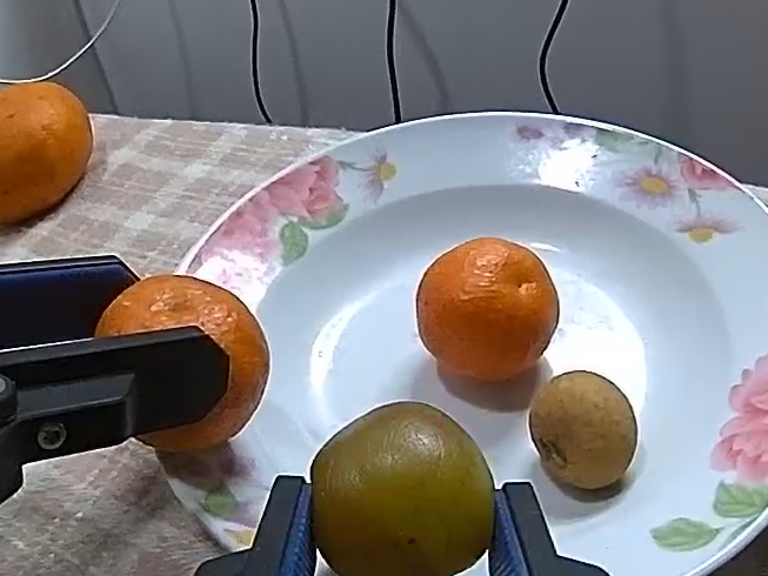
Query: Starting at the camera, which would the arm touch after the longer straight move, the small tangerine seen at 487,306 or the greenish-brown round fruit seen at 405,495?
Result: the small tangerine
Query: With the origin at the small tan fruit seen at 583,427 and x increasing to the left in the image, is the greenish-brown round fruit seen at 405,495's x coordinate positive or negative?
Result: positive
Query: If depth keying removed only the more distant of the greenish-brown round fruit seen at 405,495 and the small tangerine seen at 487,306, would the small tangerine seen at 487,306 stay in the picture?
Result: no
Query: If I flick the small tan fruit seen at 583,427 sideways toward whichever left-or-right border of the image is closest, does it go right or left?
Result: right
